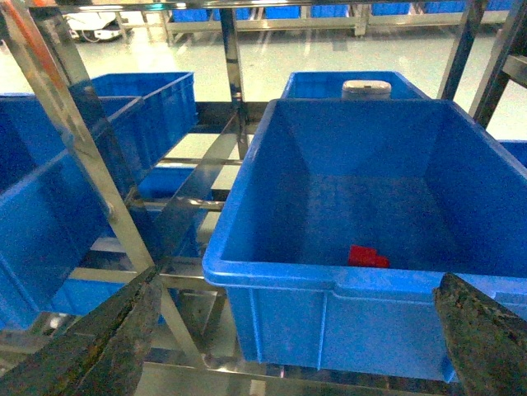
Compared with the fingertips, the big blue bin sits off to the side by 0.037 metres right.
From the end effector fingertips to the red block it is 0.392 metres.
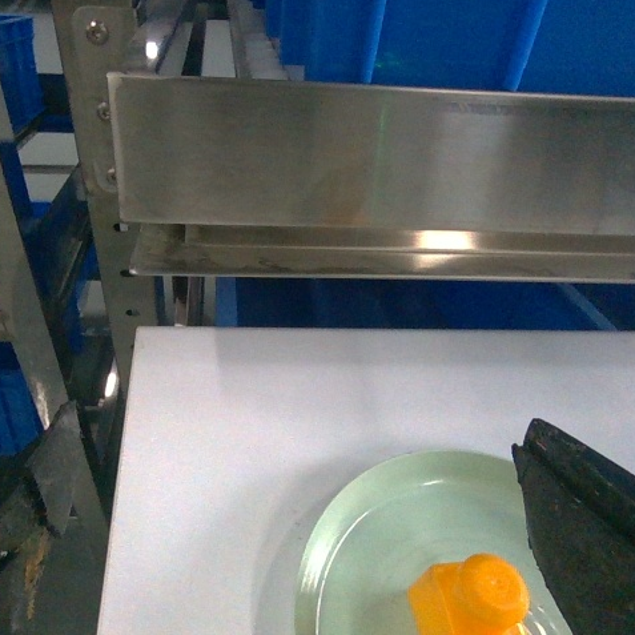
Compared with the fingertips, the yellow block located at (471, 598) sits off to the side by 0.076 metres right.
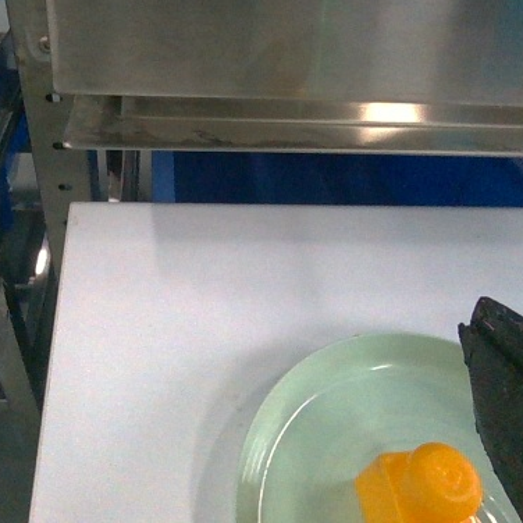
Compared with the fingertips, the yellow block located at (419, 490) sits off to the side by 0.077 metres right.
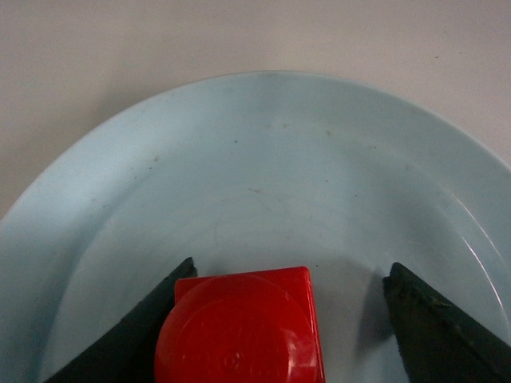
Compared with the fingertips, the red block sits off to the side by 0.013 metres left.
